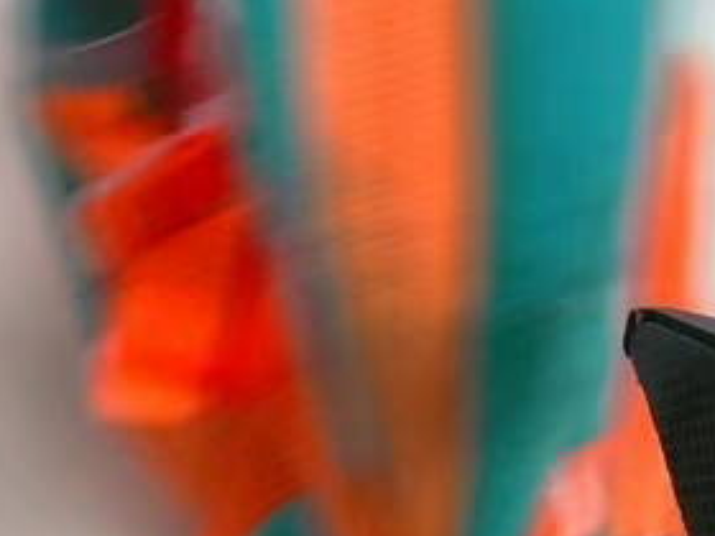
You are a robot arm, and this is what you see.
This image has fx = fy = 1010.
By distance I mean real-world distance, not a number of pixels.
distance from point <506, 516> to point <514, 72> is roughly 5 cm
The image puts point <486, 233> at a depth of 11 cm.
As far as I can tell, point <506, 516> is 12 cm from the camera.
The camera's distance to point <560, 174> comes out to 11 cm.
Relative to the camera, point <514, 72> sits at a depth of 10 cm.
As far as I can tell, point <386, 236> is 11 cm from the camera.
Measured in 3D, the distance from point <386, 236> to point <713, 363> is 3 cm.
